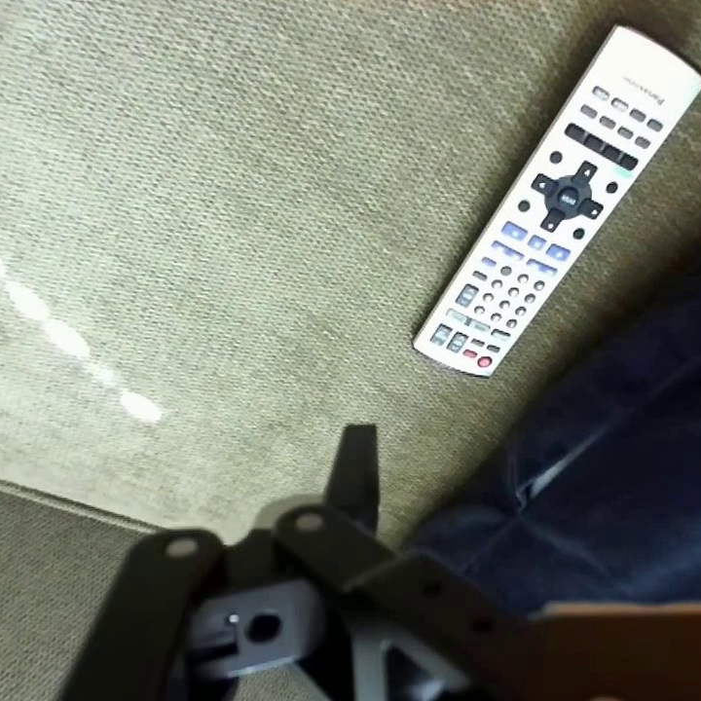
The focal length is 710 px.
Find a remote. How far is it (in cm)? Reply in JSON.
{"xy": [640, 84], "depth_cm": 31.4}
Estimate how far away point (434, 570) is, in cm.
9.6
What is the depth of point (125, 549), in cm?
48.2
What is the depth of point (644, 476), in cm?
35.0
